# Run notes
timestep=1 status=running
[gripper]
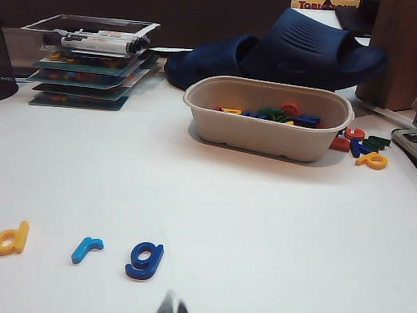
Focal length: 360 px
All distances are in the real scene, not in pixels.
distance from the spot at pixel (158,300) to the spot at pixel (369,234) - 18.6 cm
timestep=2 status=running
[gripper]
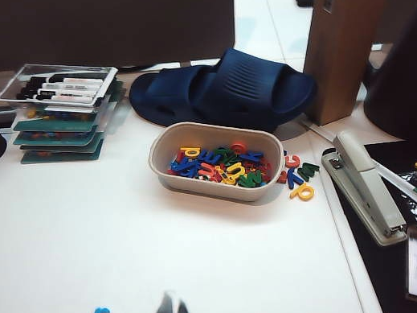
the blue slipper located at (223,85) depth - 55.0 cm
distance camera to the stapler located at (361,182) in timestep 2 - 47.4 cm
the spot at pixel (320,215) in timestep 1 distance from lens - 33.3 cm
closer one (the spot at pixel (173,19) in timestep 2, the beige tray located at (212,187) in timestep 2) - The beige tray located at (212,187) in timestep 2
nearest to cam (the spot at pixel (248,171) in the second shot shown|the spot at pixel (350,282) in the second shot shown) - The spot at pixel (350,282) in the second shot shown
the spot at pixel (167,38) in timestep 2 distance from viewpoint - 69.8 cm
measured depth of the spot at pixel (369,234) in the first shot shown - 31.2 cm
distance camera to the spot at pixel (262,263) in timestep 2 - 45.1 cm
